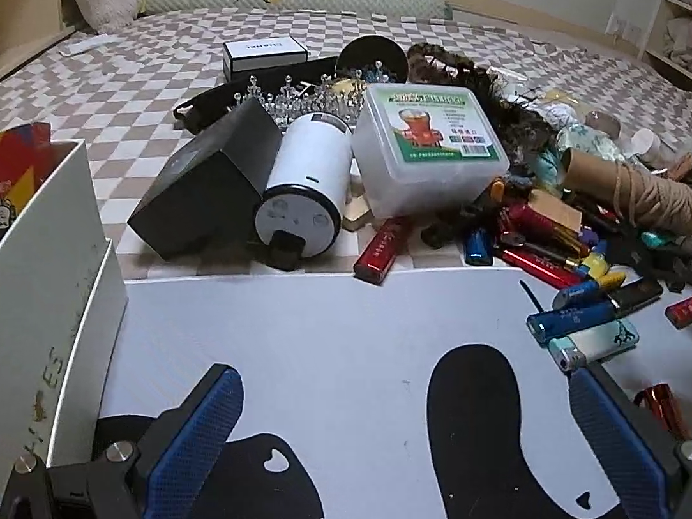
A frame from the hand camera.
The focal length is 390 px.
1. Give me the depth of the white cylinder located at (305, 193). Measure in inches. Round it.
About 10 inches
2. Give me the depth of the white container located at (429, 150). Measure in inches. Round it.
About 11 inches
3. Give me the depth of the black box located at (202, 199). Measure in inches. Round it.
About 9 inches
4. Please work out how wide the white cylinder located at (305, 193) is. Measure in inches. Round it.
About 2 inches
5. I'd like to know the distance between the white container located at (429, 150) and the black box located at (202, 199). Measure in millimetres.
About 157 millimetres
